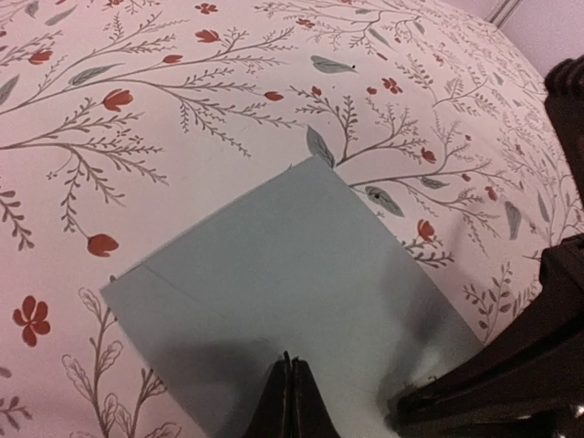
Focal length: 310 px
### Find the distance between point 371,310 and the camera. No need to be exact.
5in

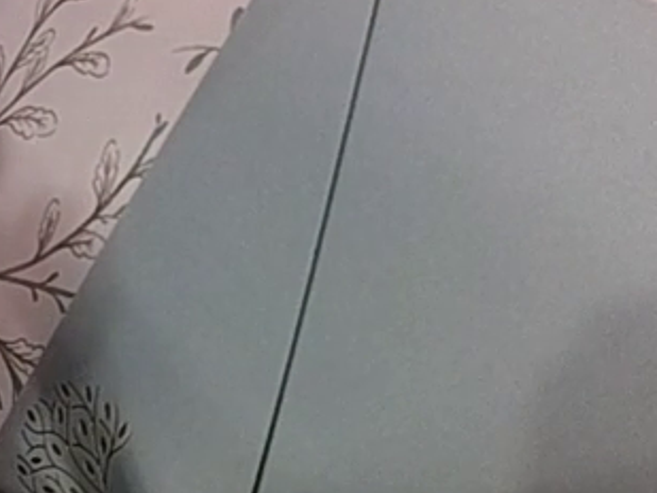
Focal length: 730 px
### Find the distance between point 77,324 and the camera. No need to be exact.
5in

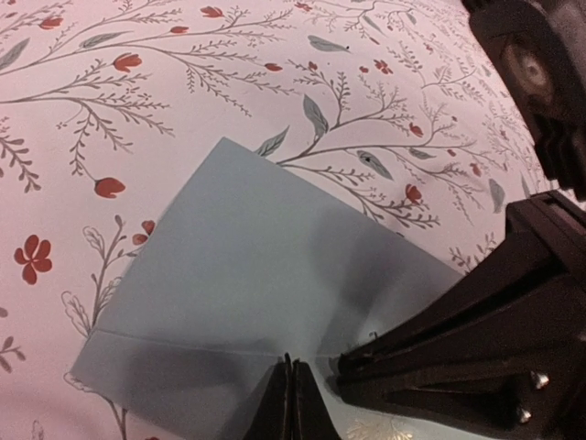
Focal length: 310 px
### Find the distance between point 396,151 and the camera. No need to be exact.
7in

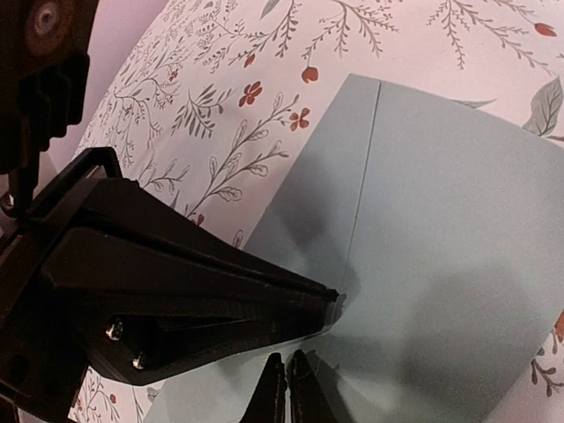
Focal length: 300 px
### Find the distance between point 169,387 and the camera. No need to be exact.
5in

